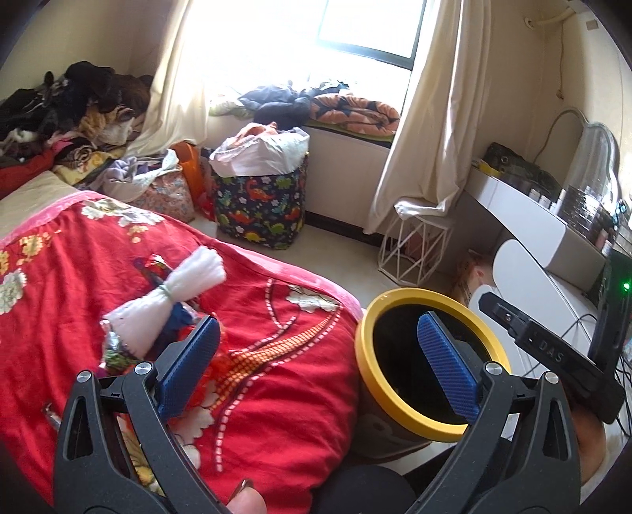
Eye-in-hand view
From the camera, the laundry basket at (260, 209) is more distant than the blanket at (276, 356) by 91.3 centimeters.
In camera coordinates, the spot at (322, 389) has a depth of 24.0 centimeters.
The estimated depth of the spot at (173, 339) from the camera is 21.2 centimeters.
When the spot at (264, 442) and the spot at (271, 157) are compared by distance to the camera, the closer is the spot at (264, 442).
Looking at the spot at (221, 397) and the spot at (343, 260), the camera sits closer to the spot at (221, 397).
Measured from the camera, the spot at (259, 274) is 35.8 centimeters away.
